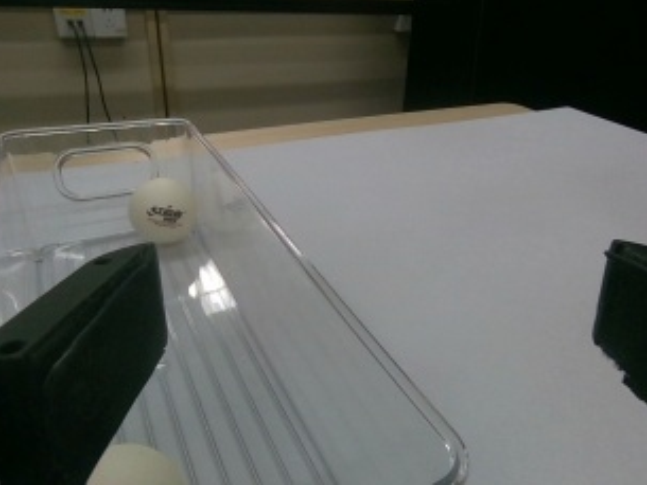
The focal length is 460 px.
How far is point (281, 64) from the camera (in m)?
1.586
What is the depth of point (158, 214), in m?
0.270
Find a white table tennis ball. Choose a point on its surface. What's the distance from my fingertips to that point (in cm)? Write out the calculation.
Where the fingertips would meet: at (372, 261), depth ≈ 11.4 cm
White table tennis ball: at (162, 210), depth ≈ 27.0 cm
Forward = object depth - fingertip depth = 27.0 - 11.4 = 15.6 cm
Right of the fingertips ≈ -11.0 cm
Down from the fingertips ≈ -1.9 cm
Straight-line distance = sqrt(forward^2 + right^2 + down^2) = sqrt(15.6^2 + (-11.0)^2 + (-1.9)^2) = 19.2 cm
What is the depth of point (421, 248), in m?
0.317
